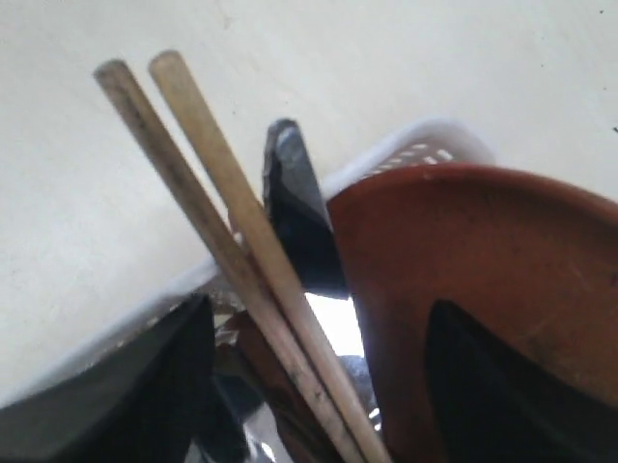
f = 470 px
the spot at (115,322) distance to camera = 18 cm
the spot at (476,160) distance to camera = 23 cm
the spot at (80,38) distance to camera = 19 cm
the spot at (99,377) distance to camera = 8 cm
